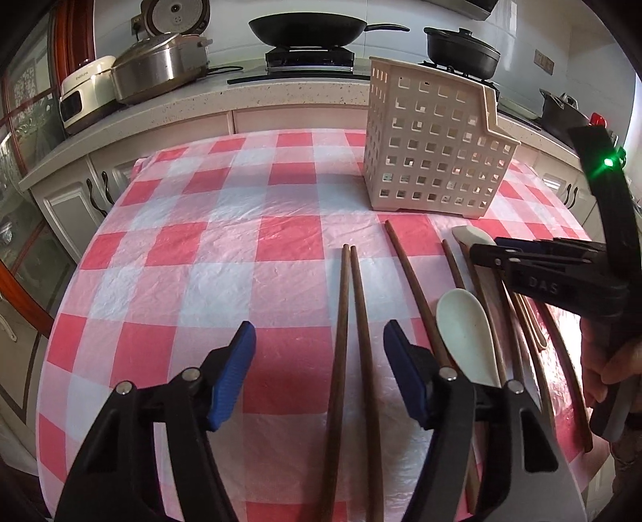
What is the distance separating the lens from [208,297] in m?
0.172

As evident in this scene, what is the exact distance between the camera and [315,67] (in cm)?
44.9

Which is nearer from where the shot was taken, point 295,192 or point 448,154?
point 448,154

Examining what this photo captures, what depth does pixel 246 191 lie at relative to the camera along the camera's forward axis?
0.261 meters

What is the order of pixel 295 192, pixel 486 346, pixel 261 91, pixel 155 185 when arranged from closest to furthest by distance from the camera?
pixel 486 346
pixel 295 192
pixel 155 185
pixel 261 91

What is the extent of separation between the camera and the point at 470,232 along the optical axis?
0.693 feet

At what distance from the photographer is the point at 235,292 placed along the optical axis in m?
0.176

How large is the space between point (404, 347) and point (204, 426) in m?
0.083

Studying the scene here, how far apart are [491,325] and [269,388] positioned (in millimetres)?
167

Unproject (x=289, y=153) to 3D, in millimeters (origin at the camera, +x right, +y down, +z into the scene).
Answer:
(-43, -157, 326)

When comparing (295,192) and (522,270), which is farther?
(295,192)

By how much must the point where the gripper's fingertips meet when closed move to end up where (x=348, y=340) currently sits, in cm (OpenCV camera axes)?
(1.9, 1.4, 2.4)

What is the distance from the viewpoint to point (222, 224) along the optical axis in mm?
226

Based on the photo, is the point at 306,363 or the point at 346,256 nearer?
the point at 306,363

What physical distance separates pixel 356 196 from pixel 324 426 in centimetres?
21.8

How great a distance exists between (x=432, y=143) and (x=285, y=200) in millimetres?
155

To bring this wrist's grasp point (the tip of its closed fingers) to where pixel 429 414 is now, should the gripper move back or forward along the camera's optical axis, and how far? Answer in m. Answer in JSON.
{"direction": "back", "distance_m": 0.067}

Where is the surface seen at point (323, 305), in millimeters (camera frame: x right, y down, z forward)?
(3, 29, 171)

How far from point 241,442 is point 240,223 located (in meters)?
0.182

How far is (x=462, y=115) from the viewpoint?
15.4cm

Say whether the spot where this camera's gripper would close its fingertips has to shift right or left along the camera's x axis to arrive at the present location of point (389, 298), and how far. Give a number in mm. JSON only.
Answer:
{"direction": "right", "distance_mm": 51}

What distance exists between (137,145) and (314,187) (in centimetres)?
40.4

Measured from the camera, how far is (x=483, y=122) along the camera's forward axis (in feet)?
0.505

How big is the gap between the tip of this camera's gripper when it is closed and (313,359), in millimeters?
29

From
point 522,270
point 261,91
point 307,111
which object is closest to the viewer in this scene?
point 522,270

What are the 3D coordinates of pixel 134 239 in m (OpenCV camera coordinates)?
(-0.200, -0.026, 0.212)

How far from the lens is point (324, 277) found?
18.7 cm
